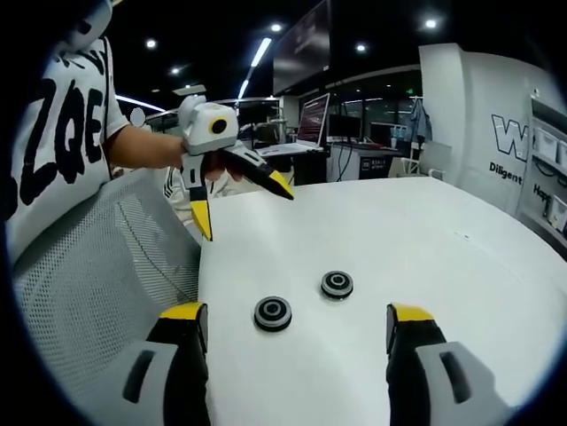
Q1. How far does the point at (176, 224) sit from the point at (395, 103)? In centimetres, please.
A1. ~410.7 centimetres

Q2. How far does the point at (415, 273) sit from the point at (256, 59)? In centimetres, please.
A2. ~393.3 centimetres

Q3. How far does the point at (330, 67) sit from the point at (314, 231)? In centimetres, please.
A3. ~52.2 centimetres

